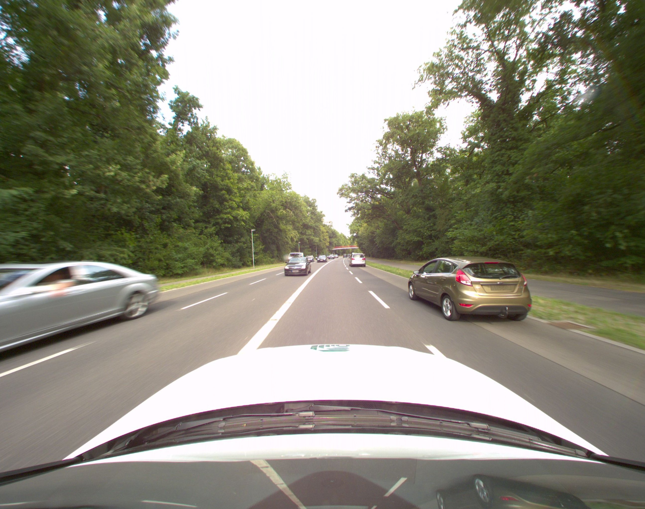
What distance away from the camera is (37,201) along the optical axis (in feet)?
37.4

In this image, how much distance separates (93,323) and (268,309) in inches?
145

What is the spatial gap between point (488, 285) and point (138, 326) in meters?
7.33

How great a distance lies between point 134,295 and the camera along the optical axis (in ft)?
19.6

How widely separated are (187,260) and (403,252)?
30540 mm

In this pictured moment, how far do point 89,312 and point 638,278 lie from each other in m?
17.2

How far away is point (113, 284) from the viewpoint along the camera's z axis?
212 inches

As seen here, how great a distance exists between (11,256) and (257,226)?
32.8m

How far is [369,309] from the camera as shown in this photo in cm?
672

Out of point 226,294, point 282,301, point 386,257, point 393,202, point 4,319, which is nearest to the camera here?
point 4,319

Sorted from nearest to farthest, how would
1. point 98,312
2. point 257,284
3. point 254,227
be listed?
point 98,312 → point 257,284 → point 254,227

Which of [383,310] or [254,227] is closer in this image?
[383,310]

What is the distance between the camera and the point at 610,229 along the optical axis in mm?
9584

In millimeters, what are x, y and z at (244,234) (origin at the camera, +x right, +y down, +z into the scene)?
(-11636, -2651, 34168)

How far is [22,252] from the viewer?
10.4m

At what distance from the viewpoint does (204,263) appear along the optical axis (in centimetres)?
2581

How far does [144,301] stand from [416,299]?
7.63 m

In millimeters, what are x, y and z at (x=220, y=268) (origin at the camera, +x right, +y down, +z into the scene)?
(-12601, 1779, 28582)

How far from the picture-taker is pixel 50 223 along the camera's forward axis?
39.6 ft

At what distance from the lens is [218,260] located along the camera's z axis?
28.6 meters

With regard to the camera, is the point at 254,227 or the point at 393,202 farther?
the point at 254,227

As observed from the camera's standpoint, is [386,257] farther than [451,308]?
Yes

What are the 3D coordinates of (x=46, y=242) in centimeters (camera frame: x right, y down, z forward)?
(-1381, -52, 1188)
